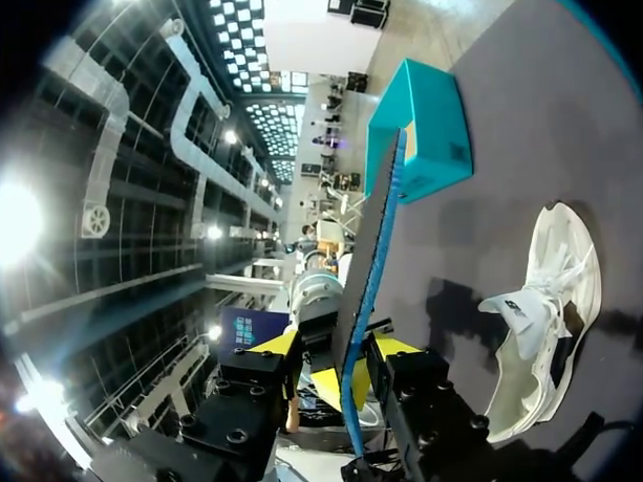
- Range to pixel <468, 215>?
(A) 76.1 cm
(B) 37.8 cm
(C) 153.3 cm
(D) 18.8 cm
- (B)
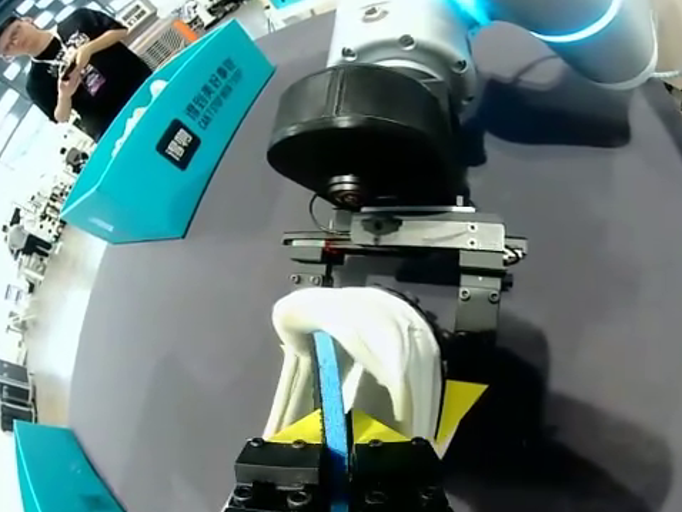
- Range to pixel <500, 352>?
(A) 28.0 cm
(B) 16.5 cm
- (B)
